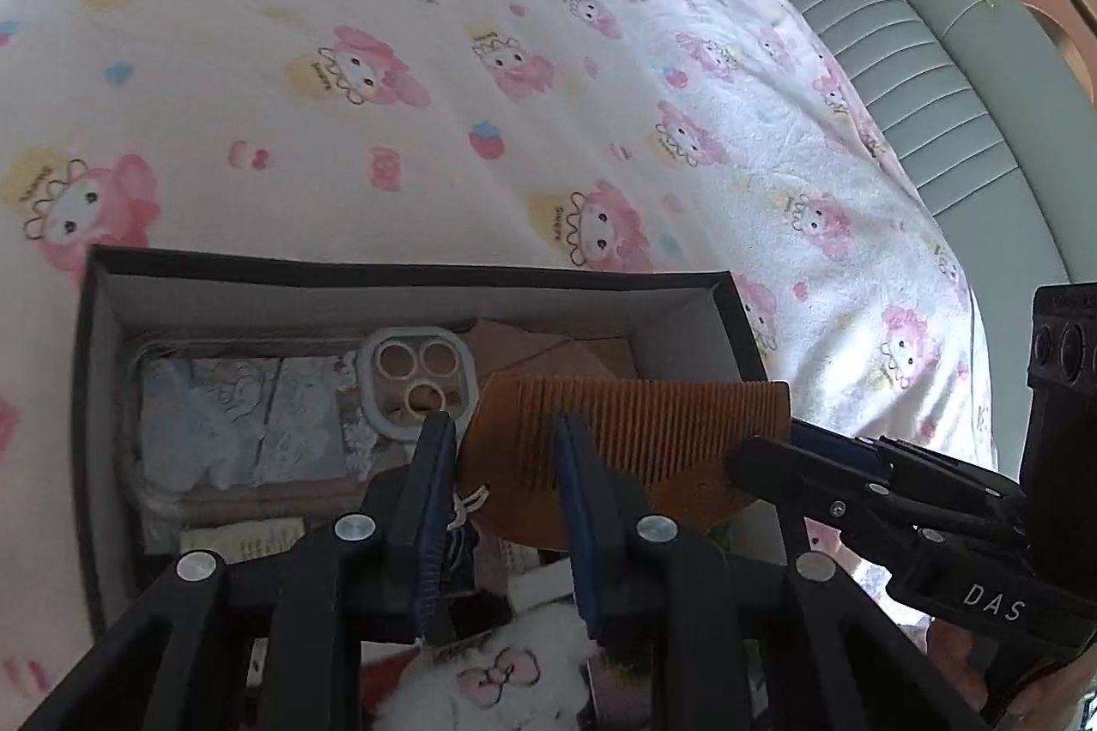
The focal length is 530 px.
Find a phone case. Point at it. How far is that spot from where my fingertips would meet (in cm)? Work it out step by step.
Where the fingertips would meet: at (499, 433), depth: about 13.1 cm
Phone case: at (411, 379), depth: about 21.3 cm
Ahead = object depth - fingertip depth = 21.3 - 13.1 = 8.2 cm
Right of the fingertips: about -3.6 cm
Down from the fingertips: about 0.0 cm
Distance = sqrt(ahead^2 + right^2 + down^2) = sqrt(8.2^2 + (-3.6)^2 + 0.0^2) = 9.0 cm
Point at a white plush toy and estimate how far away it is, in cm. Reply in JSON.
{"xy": [488, 697], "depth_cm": 15.3}
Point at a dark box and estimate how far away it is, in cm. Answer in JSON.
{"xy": [102, 388], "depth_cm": 13.8}
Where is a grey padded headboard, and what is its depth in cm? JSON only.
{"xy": [892, 19], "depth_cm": 62.8}
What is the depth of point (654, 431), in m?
0.142
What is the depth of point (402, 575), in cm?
7.1
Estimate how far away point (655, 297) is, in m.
0.264
